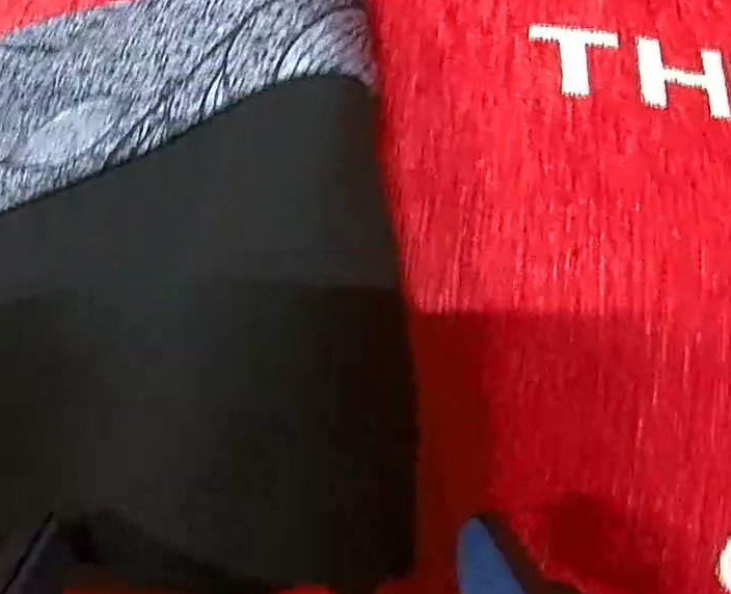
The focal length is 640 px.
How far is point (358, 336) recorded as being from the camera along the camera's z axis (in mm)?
131

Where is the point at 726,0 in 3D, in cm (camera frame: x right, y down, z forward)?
(12.8, -10.3, 18.0)

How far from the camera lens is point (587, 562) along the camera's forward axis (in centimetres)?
14.7

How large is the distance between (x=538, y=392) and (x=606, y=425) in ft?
0.067

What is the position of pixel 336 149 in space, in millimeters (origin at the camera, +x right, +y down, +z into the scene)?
(-6, -32, 139)

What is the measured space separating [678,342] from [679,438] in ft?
0.082

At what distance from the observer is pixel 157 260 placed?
0.141 metres

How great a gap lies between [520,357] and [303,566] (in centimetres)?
7.7

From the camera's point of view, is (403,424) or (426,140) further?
(426,140)

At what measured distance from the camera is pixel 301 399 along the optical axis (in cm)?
12.5

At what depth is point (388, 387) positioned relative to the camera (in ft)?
0.436

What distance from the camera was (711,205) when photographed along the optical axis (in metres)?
0.164

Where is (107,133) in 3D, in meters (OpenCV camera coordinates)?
(-0.064, -0.043, 0.151)

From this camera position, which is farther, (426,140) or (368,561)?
(426,140)

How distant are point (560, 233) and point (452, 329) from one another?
0.040m

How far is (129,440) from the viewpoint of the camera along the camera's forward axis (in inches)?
5.16

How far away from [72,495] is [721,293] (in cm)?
17.6

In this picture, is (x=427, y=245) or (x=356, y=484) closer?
(x=356, y=484)

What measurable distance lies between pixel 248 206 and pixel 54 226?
5.7cm

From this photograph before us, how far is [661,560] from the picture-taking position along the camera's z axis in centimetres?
14.4

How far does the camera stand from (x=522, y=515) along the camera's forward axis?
15.3cm
